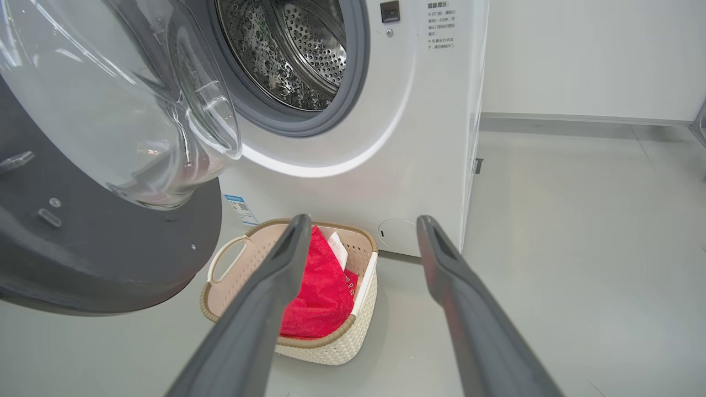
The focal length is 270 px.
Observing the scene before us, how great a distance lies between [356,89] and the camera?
37.2cm

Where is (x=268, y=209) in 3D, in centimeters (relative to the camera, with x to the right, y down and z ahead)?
(-19.1, 2.7, 62.5)

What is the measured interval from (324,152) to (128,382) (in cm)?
55.6

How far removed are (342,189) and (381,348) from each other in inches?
10.89

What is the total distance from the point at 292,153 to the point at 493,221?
0.467 m

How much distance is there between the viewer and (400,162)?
15.91 inches

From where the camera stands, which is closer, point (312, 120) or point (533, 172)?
point (312, 120)

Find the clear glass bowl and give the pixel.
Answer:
(110, 110)

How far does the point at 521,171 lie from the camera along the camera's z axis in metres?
0.721

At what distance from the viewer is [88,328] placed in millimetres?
584

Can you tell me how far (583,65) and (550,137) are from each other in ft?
0.690

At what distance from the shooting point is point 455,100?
0.318 m

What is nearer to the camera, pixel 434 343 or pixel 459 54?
pixel 459 54

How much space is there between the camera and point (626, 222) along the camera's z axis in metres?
0.540

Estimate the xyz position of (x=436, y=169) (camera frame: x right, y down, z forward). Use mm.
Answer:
(122, -41, 391)

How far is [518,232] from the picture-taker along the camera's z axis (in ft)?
1.891

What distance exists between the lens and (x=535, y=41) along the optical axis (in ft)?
2.217

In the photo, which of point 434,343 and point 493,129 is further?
point 493,129

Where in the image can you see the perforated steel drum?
(292, 49)
